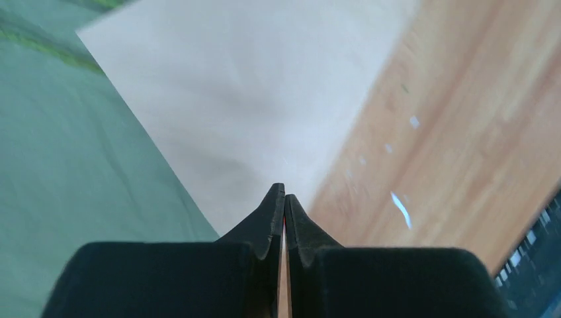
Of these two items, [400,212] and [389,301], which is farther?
[400,212]

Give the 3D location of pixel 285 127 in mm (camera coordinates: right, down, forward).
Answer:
(0, -25, 207)

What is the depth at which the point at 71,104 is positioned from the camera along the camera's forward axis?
7.77 inches

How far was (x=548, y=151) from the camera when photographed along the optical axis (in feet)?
0.724

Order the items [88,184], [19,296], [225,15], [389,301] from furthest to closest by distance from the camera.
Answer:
[19,296] > [88,184] > [225,15] > [389,301]

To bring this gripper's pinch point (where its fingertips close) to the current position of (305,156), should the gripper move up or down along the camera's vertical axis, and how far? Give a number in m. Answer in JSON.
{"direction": "up", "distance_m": 0.023}

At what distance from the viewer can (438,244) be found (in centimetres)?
24.3

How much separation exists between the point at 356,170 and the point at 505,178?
0.122m

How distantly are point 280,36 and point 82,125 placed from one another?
0.154 m

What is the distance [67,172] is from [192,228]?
0.102 m

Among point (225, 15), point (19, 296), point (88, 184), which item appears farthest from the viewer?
point (19, 296)

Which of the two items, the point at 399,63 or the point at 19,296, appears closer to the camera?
the point at 399,63

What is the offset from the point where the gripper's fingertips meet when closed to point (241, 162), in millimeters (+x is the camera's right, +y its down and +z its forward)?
(-33, -18, 65)

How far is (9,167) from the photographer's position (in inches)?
8.26

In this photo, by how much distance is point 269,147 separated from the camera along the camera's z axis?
0.211m

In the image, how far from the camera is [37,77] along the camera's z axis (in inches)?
7.53

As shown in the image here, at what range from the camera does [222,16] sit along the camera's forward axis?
0.603 feet

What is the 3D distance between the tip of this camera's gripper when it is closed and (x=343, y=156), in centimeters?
8.4

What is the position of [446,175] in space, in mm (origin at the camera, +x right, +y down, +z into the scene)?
(127, 10, 224)

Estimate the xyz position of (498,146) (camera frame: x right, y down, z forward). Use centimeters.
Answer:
(16.5, -1.2, 21.8)

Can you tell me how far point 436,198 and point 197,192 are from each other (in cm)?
19.1

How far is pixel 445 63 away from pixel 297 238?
0.181 m

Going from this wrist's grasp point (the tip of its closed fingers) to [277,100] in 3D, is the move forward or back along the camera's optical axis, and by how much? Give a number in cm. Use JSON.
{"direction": "forward", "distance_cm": 5.2}

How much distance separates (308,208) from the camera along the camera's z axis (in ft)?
0.749

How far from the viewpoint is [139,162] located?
8.34 inches

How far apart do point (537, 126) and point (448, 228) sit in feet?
0.334

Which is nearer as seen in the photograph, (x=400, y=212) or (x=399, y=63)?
(x=399, y=63)
